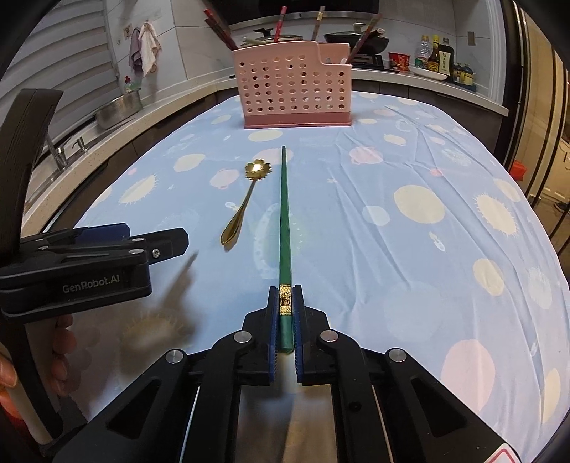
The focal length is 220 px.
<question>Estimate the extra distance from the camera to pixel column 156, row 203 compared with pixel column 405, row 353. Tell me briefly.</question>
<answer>Something like 6.2 inches.</answer>
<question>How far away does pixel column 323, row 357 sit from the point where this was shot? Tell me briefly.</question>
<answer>2.8 inches or so.</answer>
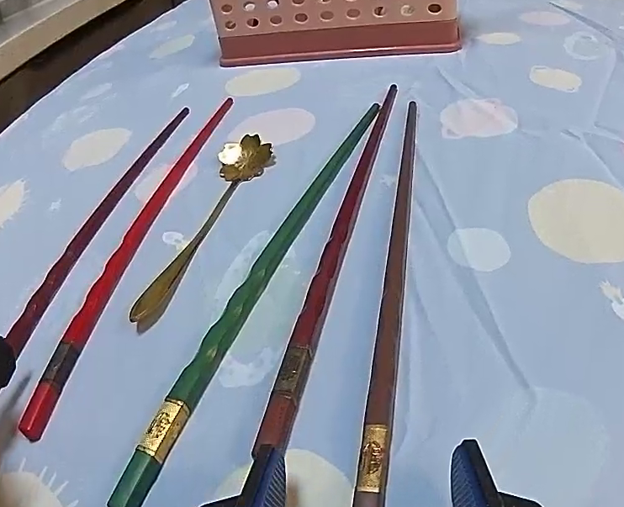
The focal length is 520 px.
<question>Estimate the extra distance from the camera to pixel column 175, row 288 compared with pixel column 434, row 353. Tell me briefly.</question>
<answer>Something like 1.8 inches.</answer>
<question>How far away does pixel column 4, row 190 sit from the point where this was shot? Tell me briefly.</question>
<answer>12.4 inches or so.</answer>
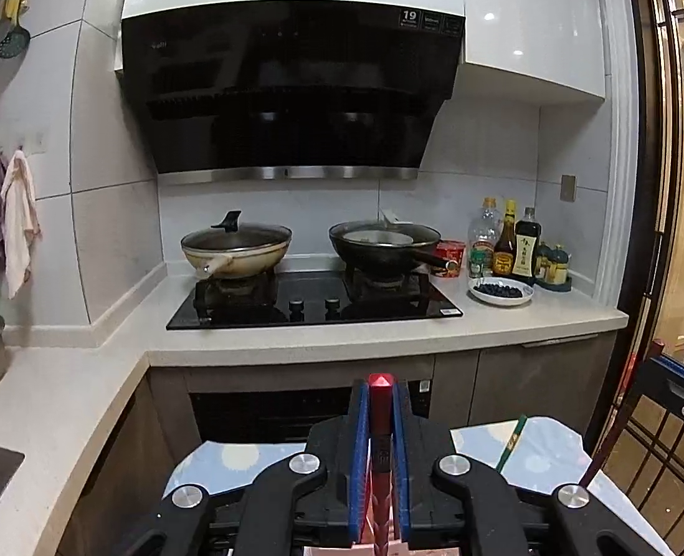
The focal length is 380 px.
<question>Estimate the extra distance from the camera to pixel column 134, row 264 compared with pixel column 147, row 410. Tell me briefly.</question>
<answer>Something like 10.7 inches.</answer>
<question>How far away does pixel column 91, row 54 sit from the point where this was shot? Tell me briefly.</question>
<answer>25.4 inches or so.</answer>
